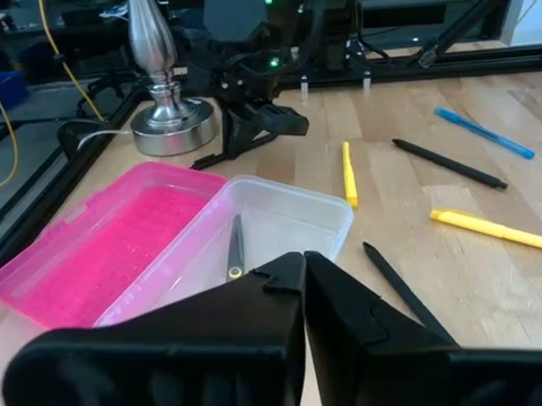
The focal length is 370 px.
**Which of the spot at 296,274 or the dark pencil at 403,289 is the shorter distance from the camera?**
the spot at 296,274

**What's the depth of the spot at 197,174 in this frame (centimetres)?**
42.0 cm

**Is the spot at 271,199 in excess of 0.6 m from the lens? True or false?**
false

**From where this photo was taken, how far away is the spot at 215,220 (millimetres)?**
359 mm

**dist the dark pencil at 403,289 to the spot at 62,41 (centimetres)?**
224.6 cm

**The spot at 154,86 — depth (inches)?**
20.2 in

